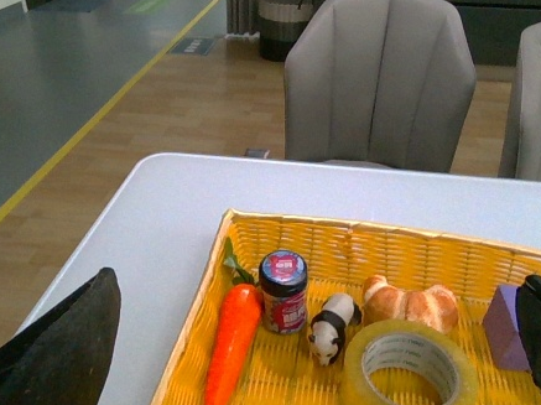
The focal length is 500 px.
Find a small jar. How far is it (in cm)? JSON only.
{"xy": [284, 268], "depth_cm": 47.3}
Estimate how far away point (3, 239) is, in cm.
176.5
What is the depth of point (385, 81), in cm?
105.2
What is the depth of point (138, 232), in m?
0.68
